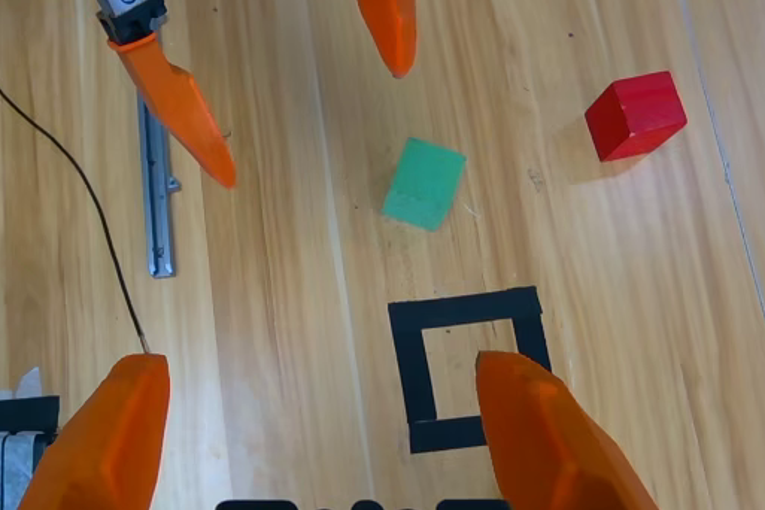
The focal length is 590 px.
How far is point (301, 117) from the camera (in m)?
0.43
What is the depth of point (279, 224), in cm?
41.2
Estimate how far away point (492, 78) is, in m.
0.43
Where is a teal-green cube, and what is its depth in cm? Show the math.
Position in the image: (428, 172)
Opposite edges: (411, 222), (438, 146)
Apparent size = √((438 − 411)² + (222 − 146)²) = 81 px
Real size ≈ 5.2 cm
Depth = focal length × real size / apparent size = 590 × 5.2 / 81 = 37.9 cm
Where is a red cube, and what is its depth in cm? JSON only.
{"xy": [637, 112], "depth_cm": 38.1}
